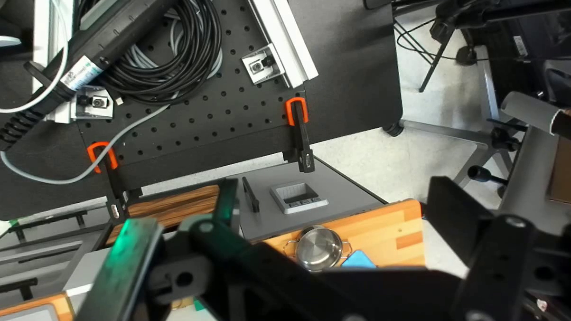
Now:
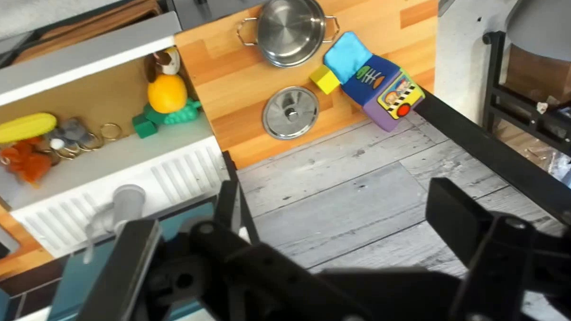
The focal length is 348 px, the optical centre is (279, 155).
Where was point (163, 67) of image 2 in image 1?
hidden
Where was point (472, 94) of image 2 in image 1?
hidden
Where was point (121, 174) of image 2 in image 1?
out of view
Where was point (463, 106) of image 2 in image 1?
hidden
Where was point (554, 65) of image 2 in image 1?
hidden
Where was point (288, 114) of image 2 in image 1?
hidden
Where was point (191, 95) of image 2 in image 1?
hidden
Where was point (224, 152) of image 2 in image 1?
out of view
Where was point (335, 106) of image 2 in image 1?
hidden
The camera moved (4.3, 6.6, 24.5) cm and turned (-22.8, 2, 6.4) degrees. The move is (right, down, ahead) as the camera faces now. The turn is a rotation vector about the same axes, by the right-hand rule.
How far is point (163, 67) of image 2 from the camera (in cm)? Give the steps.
In image 1: hidden, so can't triangulate
Depth ≈ 50.5 cm
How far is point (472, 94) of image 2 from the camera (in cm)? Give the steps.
In image 1: hidden, so can't triangulate
Depth ≈ 145.2 cm
